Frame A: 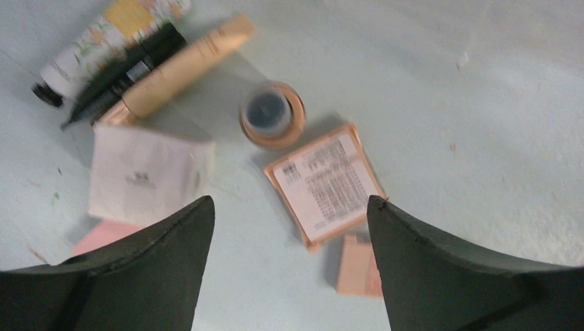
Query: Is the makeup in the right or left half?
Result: left
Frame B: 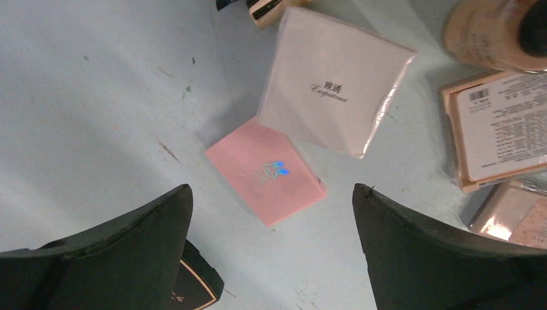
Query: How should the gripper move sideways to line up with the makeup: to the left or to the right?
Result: right
